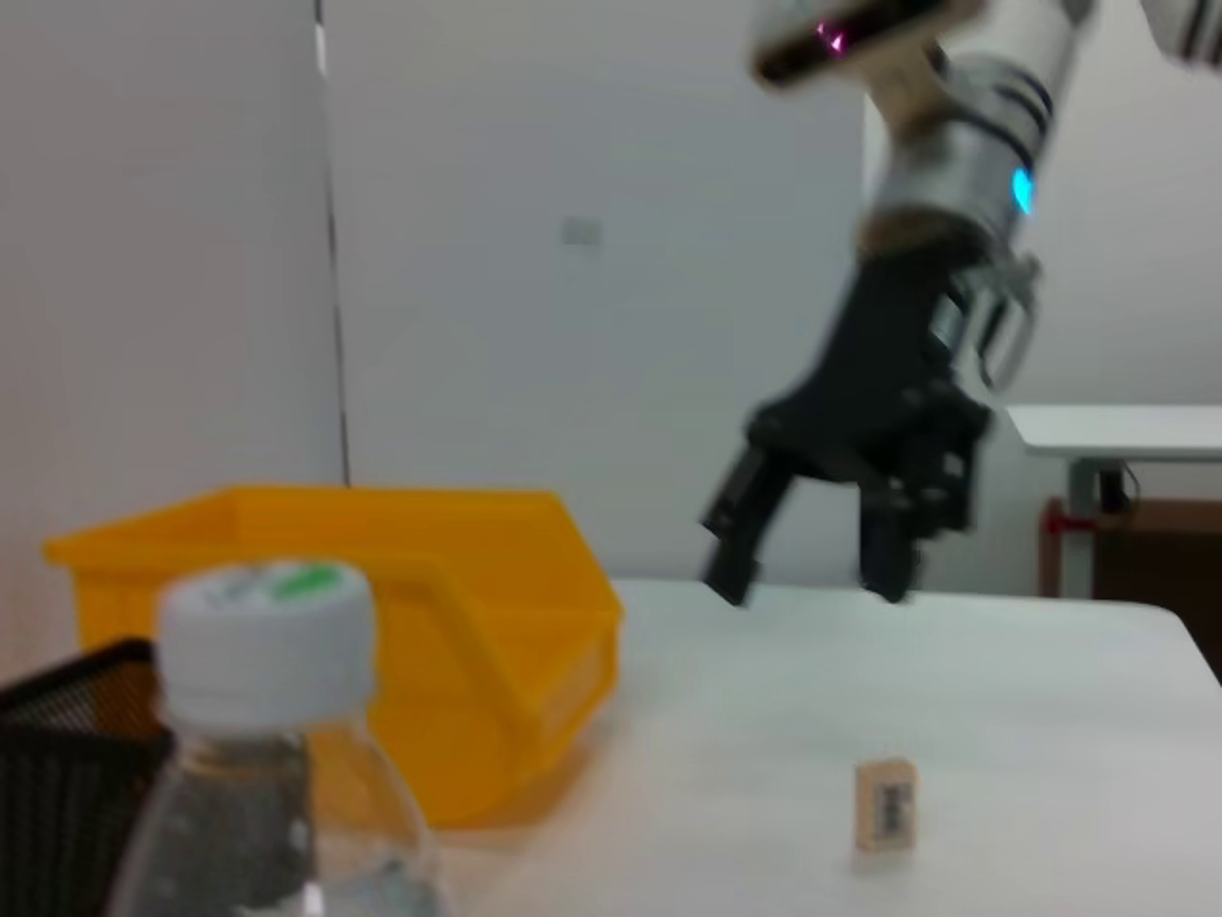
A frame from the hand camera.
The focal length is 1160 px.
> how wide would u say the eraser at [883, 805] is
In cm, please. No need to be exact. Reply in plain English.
roughly 2 cm
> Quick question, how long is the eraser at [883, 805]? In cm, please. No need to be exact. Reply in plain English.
4 cm or so.
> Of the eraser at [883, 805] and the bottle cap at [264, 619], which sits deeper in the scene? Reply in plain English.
the eraser
